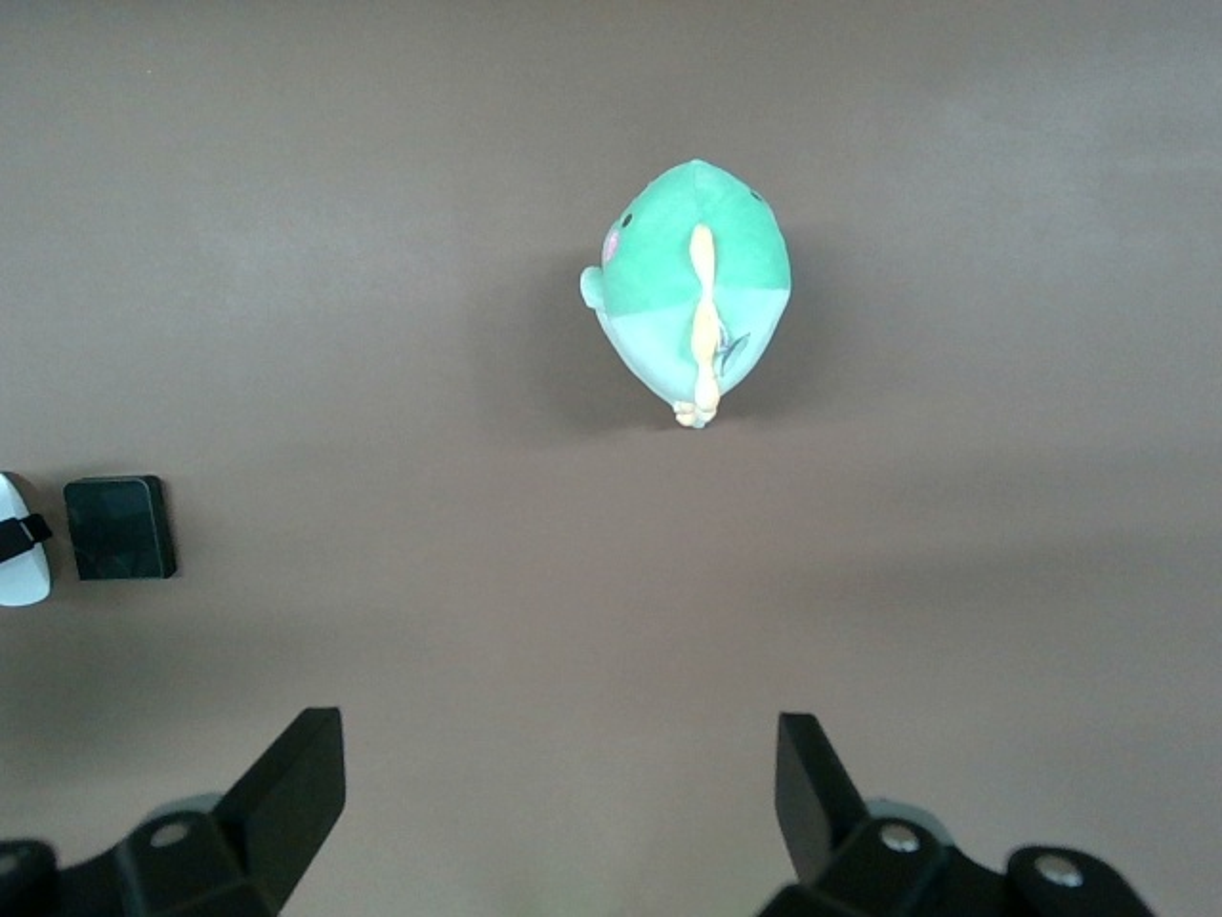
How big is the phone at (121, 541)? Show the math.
Physical size ≈ 8.3 cm
Edges: (112, 478), (128, 580)
Size in pixels = √((128 - 112)² + (580 - 478)²) = 103 px
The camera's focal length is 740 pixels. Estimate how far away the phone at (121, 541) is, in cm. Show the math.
Depth = focal length · physical size / size in pixels = 740 · 8.3 / 103 = 59.6 cm
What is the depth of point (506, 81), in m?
0.528
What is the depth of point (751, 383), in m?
0.558
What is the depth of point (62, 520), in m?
0.599
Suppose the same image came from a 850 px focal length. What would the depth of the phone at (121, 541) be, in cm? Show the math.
Depth = focal length · physical size / size in pixels = 850 · 8.3 / 103 = 68.5 cm
